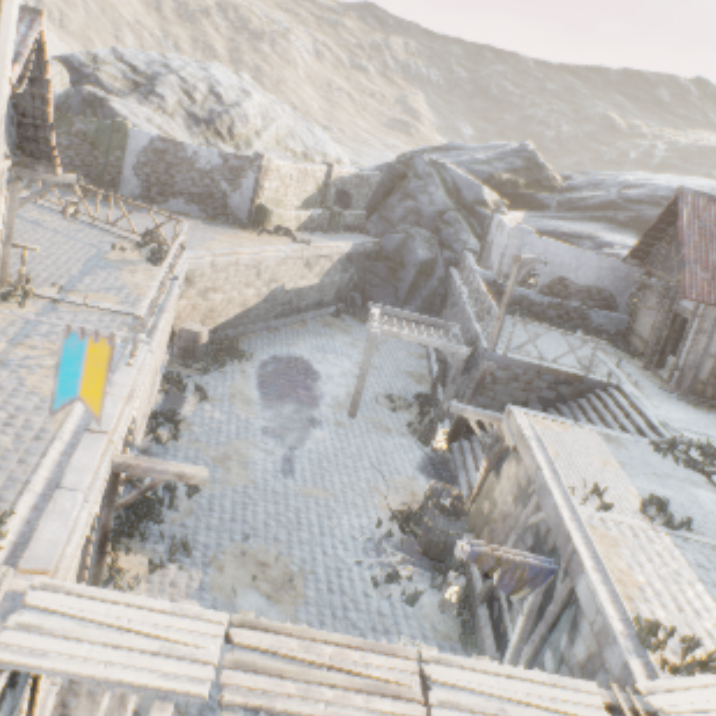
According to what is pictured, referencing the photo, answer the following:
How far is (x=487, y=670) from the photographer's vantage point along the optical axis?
8380 mm

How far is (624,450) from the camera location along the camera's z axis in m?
17.1

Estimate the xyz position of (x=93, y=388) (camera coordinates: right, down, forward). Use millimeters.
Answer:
(-1412, 147, 3953)

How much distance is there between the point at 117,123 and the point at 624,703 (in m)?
28.4

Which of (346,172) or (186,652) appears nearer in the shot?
(186,652)

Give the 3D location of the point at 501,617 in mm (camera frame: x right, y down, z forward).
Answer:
(2682, 4802, 14332)

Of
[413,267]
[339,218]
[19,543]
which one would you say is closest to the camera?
[19,543]

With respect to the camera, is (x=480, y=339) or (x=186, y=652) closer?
(x=186, y=652)

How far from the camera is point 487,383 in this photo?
2271 cm

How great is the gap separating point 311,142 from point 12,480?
125 feet

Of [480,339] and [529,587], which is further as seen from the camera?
[480,339]

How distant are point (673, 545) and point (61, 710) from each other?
10058mm

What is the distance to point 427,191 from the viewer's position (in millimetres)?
37612

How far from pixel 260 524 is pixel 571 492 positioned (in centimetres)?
670

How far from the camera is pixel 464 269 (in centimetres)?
3282

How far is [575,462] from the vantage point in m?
15.7

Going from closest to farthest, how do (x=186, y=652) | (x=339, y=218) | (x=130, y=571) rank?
(x=186, y=652)
(x=130, y=571)
(x=339, y=218)

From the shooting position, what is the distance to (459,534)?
55.2ft

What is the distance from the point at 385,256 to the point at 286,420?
1604 cm

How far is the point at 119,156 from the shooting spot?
3035 centimetres

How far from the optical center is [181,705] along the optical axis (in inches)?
451

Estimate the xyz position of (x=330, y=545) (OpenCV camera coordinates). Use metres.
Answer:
(-0.62, 4.03, 16.51)

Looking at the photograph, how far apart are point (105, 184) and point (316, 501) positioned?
19.2 meters
